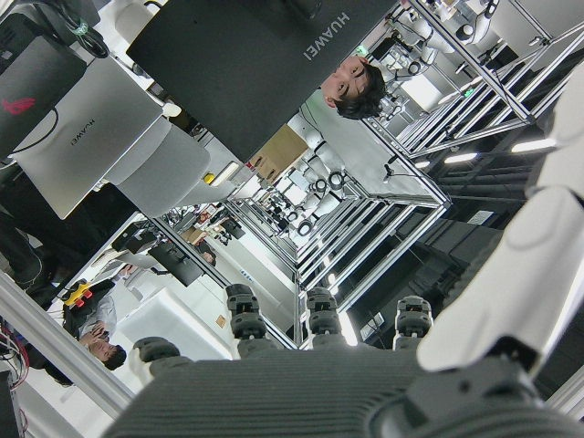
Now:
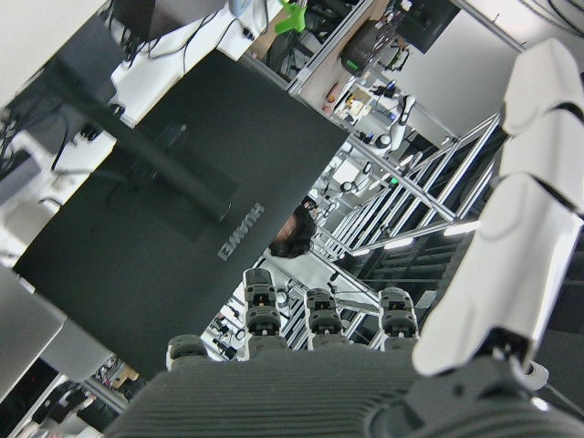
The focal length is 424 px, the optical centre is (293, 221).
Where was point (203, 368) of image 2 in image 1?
on the gripper
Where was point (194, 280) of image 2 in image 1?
[280, 76]
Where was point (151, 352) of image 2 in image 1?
[238, 133]
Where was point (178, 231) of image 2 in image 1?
[269, 29]
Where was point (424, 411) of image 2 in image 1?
on the gripper
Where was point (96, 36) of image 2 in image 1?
out of view
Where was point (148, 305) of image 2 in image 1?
[238, 93]
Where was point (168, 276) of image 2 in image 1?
[257, 69]
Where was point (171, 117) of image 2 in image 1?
out of view
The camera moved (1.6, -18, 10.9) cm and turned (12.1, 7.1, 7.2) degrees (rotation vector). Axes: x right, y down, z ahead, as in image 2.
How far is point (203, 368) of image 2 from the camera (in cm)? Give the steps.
Same point in image 1: it moves with the camera, so can't triangulate
Depth ≈ 9.9 cm
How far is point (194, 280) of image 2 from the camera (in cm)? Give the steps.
Same point in image 1: (280, 76)
Lens distortion: small
Without the rotation = (280, 76) rotated by (-12.1, -7.1, -7.2) degrees = (217, 175)
Parallax in y = 175 - 280 = -105 px
Pixels from centre = 175 - 221 = -46 px
Depth = (focal length * move down - pixels from centre * move ahead) / parallax = (424 * (-18) - (-46) * 10.9) / (-105) = (-7632 - (-501.4)) / (-105) = -7130.6 / (-105) = 67.9 cm
